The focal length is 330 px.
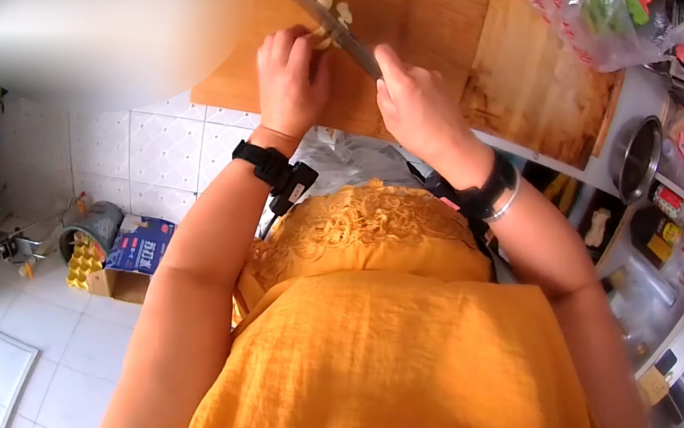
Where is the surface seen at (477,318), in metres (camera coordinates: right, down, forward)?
(0.094, 0.071, 0.206)

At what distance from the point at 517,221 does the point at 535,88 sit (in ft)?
0.98

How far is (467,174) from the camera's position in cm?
28.2

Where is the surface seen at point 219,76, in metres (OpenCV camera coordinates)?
(-0.149, -0.170, 0.365)

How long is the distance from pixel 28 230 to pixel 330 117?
1.32 meters

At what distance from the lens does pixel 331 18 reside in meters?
0.34

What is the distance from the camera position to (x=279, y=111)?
1.115 feet

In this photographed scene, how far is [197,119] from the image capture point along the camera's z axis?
3.512ft

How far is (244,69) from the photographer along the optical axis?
367mm

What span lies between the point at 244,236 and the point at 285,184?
8.2 centimetres

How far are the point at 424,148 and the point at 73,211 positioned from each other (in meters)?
1.39

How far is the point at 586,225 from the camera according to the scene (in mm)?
738

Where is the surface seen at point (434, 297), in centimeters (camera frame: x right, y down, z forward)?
(6.4, 5.6, 21.5)

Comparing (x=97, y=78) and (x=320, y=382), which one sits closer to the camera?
(x=320, y=382)

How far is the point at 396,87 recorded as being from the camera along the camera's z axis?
27.5cm

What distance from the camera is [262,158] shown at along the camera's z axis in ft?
1.12

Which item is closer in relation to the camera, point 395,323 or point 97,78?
point 395,323

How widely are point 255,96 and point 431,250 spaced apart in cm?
26.8

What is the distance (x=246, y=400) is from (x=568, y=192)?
4.299 feet

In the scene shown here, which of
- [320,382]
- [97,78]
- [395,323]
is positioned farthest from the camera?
[97,78]

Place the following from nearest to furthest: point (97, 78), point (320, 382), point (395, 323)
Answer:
point (320, 382)
point (395, 323)
point (97, 78)

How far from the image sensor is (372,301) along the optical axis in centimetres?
20.9
